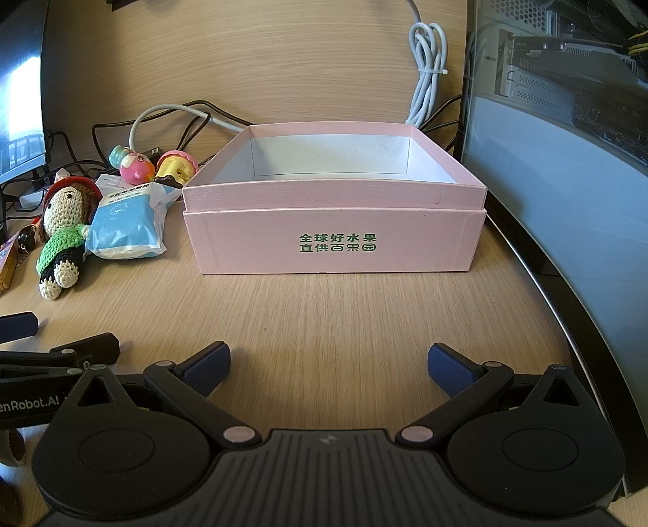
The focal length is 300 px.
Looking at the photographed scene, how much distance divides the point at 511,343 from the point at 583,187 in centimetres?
10.6

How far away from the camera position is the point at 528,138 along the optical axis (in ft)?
0.584

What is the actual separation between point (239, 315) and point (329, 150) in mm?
232

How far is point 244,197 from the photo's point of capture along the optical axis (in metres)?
0.172

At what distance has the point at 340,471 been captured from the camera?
45mm

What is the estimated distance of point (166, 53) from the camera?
0.302m

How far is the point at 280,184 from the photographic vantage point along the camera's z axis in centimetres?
16.8

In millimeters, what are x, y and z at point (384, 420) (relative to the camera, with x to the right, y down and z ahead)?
(26, 68, 129)

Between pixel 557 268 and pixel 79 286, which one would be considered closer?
pixel 557 268

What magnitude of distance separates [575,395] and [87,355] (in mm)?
191

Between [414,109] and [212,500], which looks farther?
[414,109]

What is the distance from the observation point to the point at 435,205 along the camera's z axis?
174 mm

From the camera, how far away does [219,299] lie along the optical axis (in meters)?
0.192

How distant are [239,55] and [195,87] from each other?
77 millimetres

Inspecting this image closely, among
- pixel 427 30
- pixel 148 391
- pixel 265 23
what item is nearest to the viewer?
pixel 148 391

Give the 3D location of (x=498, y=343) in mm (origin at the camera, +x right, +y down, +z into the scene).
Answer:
(103, 42, 162)

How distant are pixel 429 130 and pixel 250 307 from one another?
0.310 m

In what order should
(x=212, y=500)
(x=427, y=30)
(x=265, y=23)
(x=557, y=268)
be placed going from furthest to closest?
(x=265, y=23) > (x=427, y=30) > (x=557, y=268) > (x=212, y=500)

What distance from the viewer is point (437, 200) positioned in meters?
0.172

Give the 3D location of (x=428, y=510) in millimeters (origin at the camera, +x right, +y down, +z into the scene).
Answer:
(16, 37, 35)

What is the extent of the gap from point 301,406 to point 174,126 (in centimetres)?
42.9

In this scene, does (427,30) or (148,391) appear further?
(427,30)

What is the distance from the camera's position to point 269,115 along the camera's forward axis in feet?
1.212
